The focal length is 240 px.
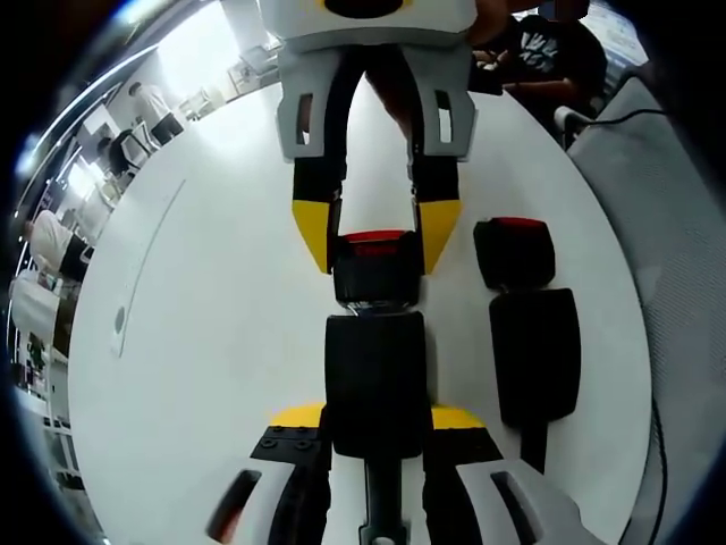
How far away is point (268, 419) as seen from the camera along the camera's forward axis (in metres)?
0.123

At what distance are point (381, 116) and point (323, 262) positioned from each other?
218mm

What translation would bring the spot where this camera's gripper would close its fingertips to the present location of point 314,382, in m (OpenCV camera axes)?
(-0.038, -0.004, 0.015)

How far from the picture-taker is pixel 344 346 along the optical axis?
0.104m

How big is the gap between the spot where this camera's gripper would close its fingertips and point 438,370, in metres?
0.036

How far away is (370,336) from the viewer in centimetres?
10.4

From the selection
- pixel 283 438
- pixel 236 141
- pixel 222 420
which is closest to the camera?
pixel 283 438

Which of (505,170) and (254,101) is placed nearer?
(505,170)

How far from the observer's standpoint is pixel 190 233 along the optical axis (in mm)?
200

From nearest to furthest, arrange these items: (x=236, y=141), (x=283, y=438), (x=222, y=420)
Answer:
(x=283, y=438) → (x=222, y=420) → (x=236, y=141)

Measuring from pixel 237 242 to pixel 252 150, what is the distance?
158 mm

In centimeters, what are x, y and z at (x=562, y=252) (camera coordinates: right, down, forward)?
(14.5, -2.8, 14.2)

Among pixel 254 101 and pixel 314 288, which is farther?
pixel 254 101

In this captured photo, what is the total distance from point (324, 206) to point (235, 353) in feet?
0.378

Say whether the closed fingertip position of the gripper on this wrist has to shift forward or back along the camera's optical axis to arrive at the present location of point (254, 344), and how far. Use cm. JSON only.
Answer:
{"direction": "forward", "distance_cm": 2.8}

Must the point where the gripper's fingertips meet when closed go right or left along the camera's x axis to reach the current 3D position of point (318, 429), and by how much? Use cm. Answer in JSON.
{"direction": "left", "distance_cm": 2.4}

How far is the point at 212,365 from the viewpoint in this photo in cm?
14.0

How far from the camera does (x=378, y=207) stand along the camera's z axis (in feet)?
0.573

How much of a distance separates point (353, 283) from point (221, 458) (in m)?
0.157

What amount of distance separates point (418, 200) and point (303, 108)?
0.252 feet

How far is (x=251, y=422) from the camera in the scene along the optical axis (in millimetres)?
123

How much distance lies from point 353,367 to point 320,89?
13.4cm

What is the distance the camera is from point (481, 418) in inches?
4.36

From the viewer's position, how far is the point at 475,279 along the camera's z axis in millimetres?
143

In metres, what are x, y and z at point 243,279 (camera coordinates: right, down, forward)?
(-0.100, -0.007, 0.165)

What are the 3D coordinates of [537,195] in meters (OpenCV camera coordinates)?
(0.145, -0.082, 0.165)
